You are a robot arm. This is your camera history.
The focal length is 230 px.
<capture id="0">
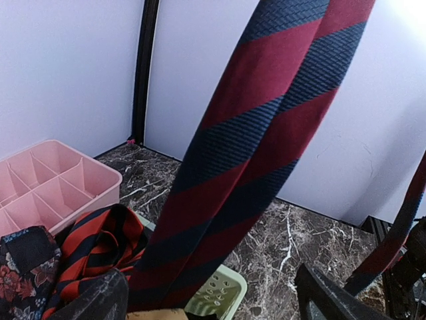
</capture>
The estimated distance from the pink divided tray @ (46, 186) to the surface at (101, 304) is 33.5 centimeters.
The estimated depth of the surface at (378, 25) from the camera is 33.5 centimeters.
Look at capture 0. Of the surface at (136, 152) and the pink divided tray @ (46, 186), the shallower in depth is the pink divided tray @ (46, 186).
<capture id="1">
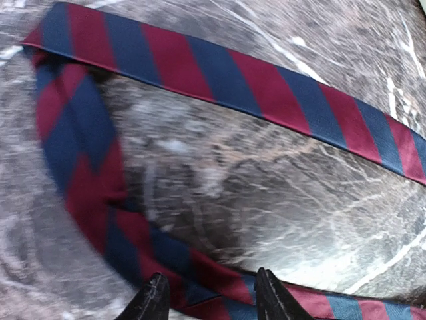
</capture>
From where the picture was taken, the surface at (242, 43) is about 12.0 centimeters away.
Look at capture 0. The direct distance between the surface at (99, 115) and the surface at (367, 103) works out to 65.3 centimeters.
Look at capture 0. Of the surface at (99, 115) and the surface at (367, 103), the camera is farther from the surface at (99, 115).
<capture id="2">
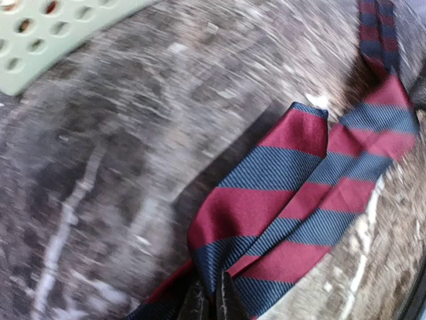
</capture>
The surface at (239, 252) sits 9.6 centimeters from the camera.
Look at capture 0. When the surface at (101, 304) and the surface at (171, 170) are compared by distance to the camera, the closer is the surface at (101, 304).
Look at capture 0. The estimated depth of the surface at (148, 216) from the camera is 40.2 centimeters.
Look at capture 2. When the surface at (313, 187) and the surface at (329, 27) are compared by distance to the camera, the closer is the surface at (313, 187).
